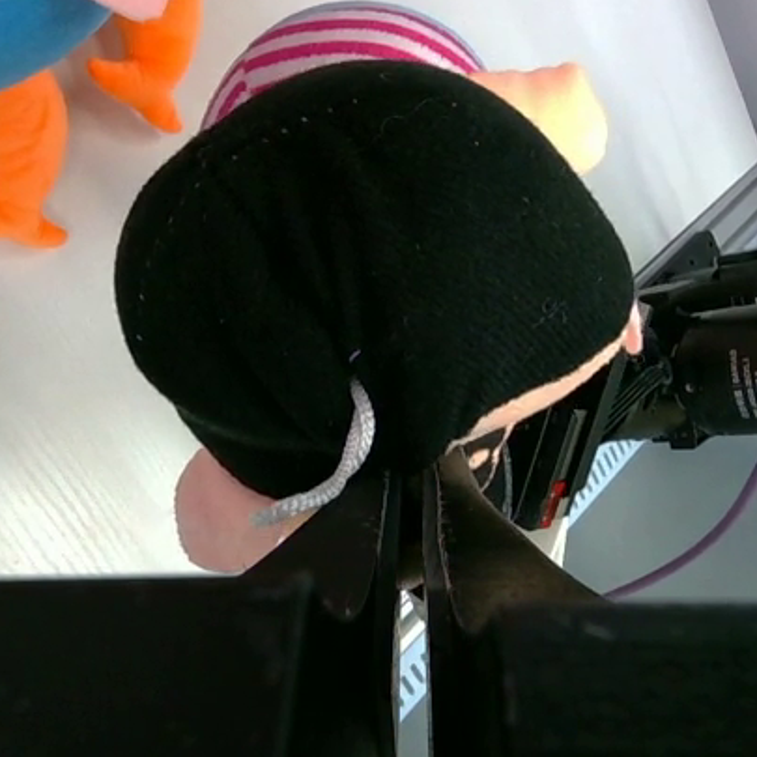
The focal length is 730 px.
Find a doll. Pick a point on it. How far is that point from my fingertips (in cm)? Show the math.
Where the fingertips would meet: at (412, 452), depth ≈ 14.9 cm
Doll: at (374, 268), depth ≈ 12.1 cm
Ahead = object depth − fingertip depth = 12.1 − 14.9 = -2.8 cm
Right of the fingertips ≈ -0.6 cm
Down from the fingertips ≈ -3.4 cm
Distance = √(ahead² + right² + down²) = √((-2.8)² + (-0.6)² + (-3.4)²) = 4.4 cm
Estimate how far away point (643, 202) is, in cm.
70.4
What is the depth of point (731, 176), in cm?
79.3
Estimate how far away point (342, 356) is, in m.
0.121
